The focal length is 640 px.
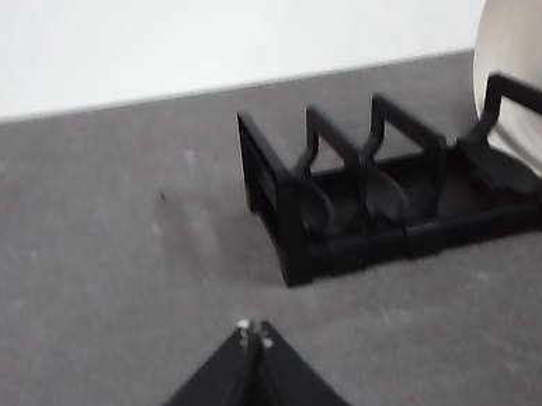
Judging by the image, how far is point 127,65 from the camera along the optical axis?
74.0 cm

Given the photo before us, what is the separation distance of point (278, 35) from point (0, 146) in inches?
13.31

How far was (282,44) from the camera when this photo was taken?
2.519 ft

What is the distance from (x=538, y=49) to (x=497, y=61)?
0.106 feet

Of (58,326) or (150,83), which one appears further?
(150,83)

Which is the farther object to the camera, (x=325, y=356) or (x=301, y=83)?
(x=301, y=83)

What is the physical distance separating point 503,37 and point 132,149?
1.125ft

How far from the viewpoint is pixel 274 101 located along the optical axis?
70.8 cm

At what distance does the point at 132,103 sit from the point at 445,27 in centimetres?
39.5

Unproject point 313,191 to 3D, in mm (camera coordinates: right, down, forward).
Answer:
(30, -8, 447)

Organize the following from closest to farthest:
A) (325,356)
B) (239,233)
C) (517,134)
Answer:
(325,356)
(239,233)
(517,134)

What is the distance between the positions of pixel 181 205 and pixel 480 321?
248mm

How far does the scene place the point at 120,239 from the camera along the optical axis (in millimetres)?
464

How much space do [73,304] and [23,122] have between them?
1.272ft

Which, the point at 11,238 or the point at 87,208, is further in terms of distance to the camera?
the point at 87,208

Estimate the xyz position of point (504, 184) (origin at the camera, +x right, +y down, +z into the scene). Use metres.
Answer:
(0.162, -0.013, 0.448)

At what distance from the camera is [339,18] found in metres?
0.769

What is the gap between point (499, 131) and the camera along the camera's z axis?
0.509 meters

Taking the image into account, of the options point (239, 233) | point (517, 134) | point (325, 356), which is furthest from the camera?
point (517, 134)

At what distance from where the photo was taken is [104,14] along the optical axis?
71.2 centimetres

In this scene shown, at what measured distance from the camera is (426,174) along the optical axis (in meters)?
0.496

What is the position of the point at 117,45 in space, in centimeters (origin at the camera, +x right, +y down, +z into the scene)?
(-17.6, -18.0, 72.9)

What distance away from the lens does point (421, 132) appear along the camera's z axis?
40.1 centimetres
